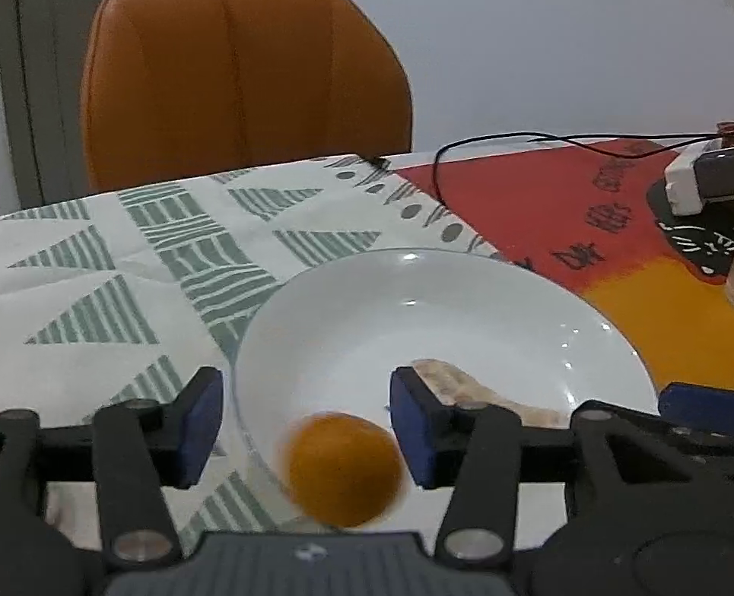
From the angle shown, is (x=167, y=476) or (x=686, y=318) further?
(x=686, y=318)

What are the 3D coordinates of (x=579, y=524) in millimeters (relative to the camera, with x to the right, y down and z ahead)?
(28, 29, 65)

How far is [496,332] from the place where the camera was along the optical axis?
324 mm

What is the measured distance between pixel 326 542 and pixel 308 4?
80.8 cm

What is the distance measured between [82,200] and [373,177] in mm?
256

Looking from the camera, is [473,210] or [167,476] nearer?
[167,476]

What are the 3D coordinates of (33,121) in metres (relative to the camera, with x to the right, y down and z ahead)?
(-0.946, -0.493, 1.354)

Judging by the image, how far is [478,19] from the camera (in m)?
1.01

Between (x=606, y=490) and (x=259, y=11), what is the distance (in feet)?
2.56

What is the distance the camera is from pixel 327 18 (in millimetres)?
743

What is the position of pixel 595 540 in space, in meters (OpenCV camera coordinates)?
(0.029, 0.031, 0.062)

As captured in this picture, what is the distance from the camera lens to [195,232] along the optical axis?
396 mm

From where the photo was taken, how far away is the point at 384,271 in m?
0.33

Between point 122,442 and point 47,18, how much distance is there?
1.60 m

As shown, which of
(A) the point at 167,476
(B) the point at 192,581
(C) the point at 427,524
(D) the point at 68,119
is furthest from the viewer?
(D) the point at 68,119

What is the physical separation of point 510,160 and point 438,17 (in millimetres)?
665

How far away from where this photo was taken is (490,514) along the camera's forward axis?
7.1 centimetres

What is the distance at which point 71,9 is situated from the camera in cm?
124.7

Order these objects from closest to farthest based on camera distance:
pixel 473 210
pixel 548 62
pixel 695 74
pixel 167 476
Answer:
pixel 167 476 → pixel 473 210 → pixel 695 74 → pixel 548 62

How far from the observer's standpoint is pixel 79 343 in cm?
29.2

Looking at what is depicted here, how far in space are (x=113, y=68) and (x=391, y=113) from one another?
1.308ft

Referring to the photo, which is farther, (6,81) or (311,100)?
(6,81)

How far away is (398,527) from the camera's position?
22.6 centimetres
